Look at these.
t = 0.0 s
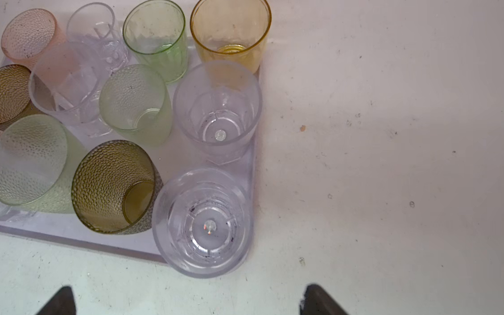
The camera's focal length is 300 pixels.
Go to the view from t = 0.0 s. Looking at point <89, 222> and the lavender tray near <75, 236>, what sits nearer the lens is point <89, 222>.
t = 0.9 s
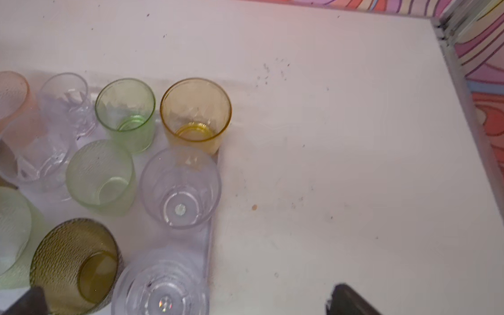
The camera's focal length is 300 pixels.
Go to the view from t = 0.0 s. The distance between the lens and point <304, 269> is 32.9 cm.
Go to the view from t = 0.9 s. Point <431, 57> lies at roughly 58.5 cm from the camera.
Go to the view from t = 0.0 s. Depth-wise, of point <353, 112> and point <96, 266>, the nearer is point <96, 266>.
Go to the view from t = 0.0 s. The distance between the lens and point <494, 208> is 35.7 cm.
